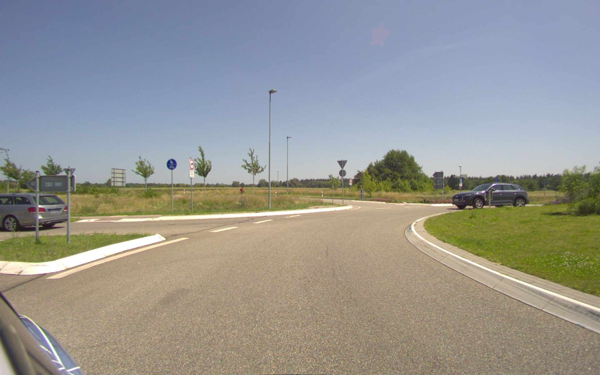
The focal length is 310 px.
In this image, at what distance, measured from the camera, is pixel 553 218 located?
8.60m

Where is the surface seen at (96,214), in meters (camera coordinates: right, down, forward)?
(-12.98, 1.79, 20.38)

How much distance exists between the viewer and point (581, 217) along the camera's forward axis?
26.7 ft

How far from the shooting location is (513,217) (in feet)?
32.7

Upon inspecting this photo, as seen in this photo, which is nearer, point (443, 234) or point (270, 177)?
point (443, 234)

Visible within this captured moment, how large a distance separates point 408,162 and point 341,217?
6331 cm

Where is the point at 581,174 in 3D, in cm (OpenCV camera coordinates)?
(878, -36, 957)

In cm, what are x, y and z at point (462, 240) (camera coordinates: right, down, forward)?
(374, 118, 696)

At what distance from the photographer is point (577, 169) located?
9.66 m

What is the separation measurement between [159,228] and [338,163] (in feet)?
56.2

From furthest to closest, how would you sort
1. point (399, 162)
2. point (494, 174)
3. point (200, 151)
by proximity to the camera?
point (399, 162)
point (200, 151)
point (494, 174)

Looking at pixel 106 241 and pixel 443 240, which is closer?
pixel 443 240

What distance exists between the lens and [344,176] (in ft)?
86.7

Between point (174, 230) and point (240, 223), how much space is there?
277cm

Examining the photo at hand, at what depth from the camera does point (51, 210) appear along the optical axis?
474 inches

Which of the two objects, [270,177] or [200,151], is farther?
[200,151]

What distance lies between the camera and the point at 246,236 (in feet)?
31.2

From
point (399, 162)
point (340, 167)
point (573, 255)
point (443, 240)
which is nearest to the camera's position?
point (573, 255)

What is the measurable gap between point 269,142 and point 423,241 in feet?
53.6

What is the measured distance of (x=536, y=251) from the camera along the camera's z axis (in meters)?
5.72

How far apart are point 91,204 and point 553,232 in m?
27.6

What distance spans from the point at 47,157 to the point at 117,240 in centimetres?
6015

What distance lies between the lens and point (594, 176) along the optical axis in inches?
383
